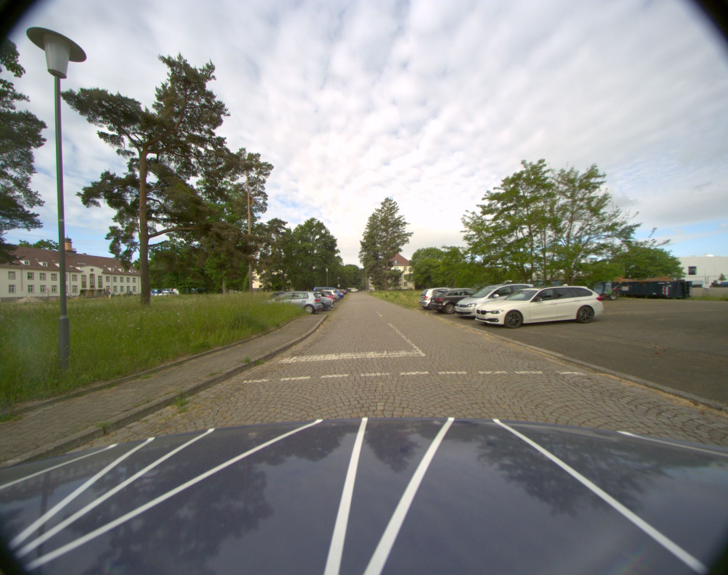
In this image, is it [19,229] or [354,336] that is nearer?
[354,336]

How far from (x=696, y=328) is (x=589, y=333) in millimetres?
3491

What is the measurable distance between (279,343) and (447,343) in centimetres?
515

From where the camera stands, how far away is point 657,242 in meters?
16.3

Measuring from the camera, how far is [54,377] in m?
3.91

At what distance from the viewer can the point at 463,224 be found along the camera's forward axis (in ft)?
67.0

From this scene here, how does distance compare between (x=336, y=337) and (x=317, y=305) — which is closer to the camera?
(x=336, y=337)

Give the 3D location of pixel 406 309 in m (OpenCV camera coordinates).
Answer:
(3.25, 1.49, 20.27)

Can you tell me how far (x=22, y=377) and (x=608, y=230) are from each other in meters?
25.8

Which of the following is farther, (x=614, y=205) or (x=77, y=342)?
(x=614, y=205)

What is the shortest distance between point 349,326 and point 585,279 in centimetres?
2265

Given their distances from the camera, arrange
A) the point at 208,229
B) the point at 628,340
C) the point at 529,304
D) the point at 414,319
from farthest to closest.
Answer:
the point at 208,229
the point at 414,319
the point at 529,304
the point at 628,340

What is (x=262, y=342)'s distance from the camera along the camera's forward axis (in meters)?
8.12

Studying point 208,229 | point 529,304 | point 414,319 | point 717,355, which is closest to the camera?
point 717,355

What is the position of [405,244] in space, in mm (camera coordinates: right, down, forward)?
(12151, -14073, 77989)

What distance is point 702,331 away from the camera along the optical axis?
7848mm

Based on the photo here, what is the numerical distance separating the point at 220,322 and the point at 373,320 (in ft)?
23.9

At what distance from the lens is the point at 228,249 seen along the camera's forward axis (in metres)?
14.7

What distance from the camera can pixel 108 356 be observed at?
16.2 ft

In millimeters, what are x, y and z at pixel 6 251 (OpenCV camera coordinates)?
(-47485, -5064, 33803)

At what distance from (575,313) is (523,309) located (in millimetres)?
1967

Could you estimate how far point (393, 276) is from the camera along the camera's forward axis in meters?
77.1

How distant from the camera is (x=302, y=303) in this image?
15900mm
